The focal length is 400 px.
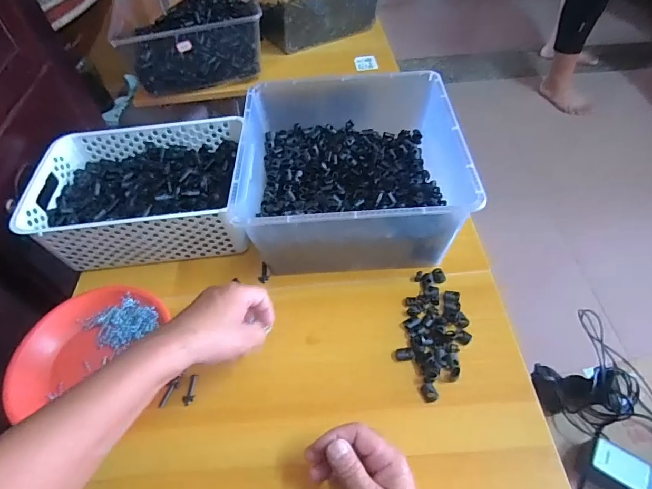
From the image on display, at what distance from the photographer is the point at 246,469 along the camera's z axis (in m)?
0.437

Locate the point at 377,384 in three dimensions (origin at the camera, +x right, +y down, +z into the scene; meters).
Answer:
(0.061, 0.166, 0.479)

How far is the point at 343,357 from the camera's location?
1.641 ft

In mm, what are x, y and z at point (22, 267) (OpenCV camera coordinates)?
(-432, 33, 576)

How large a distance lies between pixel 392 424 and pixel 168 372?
9.94 inches

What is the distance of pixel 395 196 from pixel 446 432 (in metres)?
0.328

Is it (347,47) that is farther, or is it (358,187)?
(347,47)

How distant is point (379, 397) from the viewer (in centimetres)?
47.1

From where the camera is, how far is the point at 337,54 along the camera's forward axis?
1.018m

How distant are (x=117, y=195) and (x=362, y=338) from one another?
0.423 metres

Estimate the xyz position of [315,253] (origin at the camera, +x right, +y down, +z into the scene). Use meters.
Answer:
(-0.014, 0.012, 0.544)

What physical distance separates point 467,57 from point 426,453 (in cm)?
193.9

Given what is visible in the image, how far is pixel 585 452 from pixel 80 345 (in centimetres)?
76.6

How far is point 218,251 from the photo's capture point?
0.592m

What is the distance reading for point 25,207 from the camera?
547 millimetres

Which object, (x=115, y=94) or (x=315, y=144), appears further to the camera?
(x=115, y=94)

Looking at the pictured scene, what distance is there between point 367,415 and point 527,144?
204.4 cm

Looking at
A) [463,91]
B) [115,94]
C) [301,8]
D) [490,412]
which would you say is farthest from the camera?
[463,91]

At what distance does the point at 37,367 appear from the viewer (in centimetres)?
49.8

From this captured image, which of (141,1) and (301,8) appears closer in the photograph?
(301,8)

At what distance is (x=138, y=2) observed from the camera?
134.8cm

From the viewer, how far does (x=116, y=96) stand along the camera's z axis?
5.312ft

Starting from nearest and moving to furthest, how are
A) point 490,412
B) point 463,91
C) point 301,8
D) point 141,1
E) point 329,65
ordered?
1. point 490,412
2. point 301,8
3. point 329,65
4. point 141,1
5. point 463,91
